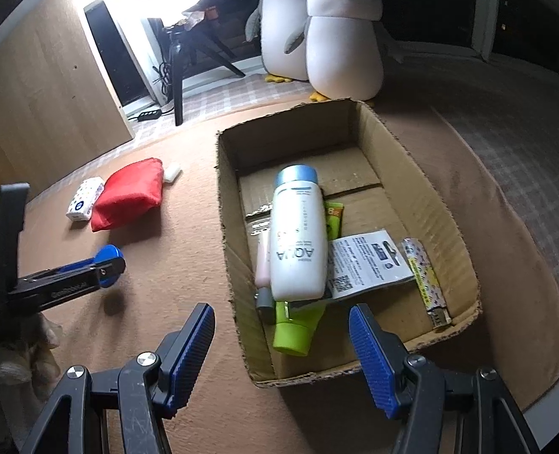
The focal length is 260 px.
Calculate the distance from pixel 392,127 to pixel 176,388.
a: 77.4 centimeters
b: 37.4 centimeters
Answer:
b
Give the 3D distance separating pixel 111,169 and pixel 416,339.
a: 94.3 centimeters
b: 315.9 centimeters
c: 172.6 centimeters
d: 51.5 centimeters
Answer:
d
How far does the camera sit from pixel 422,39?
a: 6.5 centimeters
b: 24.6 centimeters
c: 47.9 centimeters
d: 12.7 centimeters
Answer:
c
